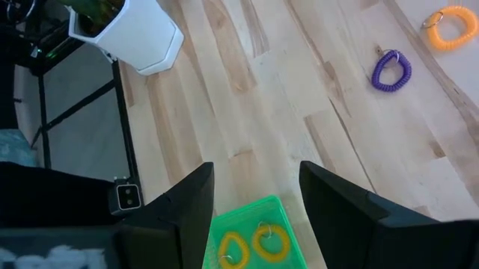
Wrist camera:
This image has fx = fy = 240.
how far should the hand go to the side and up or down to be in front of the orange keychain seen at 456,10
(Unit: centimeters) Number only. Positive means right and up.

25.9, 9.3

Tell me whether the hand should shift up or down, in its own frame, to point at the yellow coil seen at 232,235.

down

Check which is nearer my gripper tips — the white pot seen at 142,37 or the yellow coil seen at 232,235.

yellow coil

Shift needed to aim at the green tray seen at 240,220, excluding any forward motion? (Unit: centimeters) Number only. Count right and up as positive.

-0.7, -19.1

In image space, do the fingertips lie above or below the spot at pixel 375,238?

Above

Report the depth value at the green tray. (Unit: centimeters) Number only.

35.8

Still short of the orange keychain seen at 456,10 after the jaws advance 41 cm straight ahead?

No

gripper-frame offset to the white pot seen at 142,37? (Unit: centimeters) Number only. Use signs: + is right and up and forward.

-16.8, 6.3, 33.2

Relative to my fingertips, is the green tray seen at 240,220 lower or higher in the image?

Lower

